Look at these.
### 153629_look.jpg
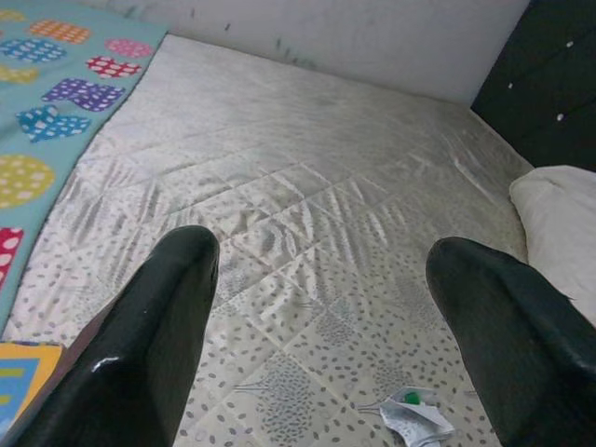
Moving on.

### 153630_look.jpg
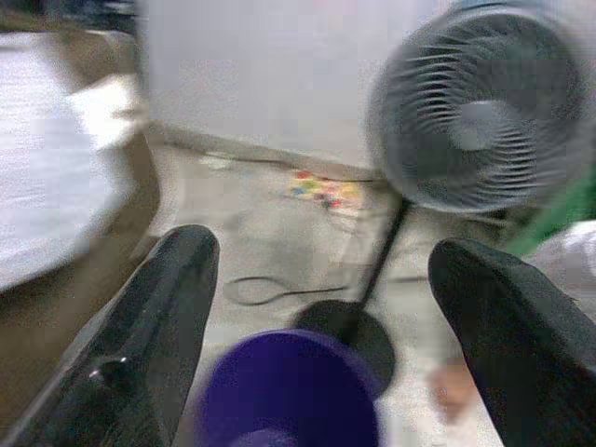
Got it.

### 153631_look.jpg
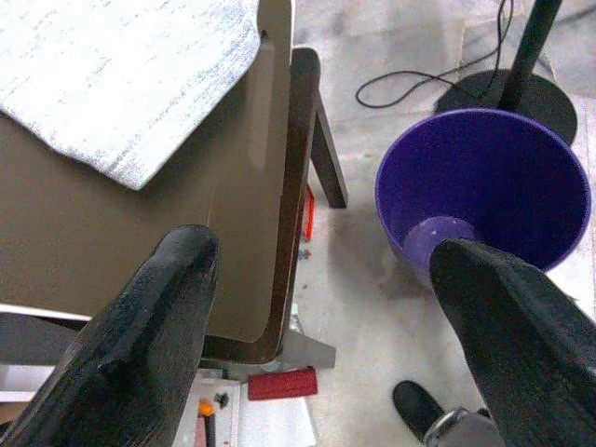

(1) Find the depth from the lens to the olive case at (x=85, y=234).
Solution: approximately 6.3 inches
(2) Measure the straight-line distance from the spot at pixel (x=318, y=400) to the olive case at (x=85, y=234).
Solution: approximately 27.2 inches
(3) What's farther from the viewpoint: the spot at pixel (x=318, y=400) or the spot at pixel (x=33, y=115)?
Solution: the spot at pixel (x=318, y=400)
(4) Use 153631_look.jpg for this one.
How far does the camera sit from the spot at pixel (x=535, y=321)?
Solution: approximately 2.5 inches
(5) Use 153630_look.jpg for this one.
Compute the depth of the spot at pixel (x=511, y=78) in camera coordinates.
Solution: approximately 17.8 inches
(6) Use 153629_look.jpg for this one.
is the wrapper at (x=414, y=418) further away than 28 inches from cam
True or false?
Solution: false
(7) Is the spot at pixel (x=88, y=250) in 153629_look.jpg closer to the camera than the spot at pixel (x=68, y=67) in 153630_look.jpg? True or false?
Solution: false
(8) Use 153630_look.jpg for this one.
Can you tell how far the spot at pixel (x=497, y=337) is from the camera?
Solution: approximately 2.8 inches
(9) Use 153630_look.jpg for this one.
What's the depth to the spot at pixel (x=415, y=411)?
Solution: approximately 34.9 inches
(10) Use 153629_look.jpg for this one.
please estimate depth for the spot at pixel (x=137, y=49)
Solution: approximately 42.4 inches
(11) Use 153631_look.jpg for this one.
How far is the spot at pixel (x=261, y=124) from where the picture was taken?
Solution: approximately 11.4 inches
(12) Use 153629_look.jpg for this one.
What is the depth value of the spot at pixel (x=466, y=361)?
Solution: approximately 3.4 inches
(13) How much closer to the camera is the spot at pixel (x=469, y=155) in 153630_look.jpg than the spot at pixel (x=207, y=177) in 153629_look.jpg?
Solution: 8.5 inches
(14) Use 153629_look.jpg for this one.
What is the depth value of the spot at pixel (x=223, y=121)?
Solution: approximately 35.5 inches
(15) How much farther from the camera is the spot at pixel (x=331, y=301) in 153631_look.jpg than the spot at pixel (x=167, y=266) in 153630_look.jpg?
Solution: 29.1 inches
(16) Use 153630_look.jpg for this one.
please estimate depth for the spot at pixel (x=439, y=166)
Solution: approximately 20.4 inches
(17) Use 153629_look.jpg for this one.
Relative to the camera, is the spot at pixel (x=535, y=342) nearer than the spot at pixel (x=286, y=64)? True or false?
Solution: true
